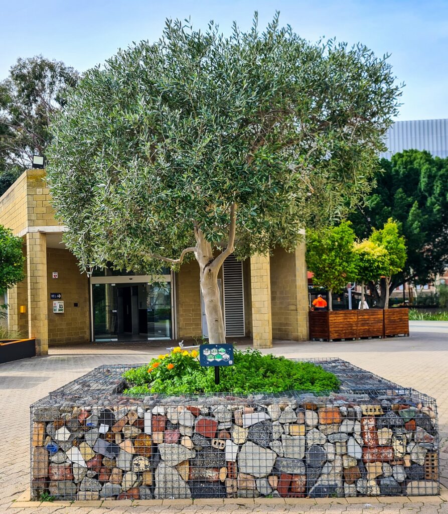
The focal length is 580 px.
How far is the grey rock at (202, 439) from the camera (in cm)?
468.4
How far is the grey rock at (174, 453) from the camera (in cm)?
467.6
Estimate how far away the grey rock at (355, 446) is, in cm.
462.1
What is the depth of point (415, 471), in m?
4.656
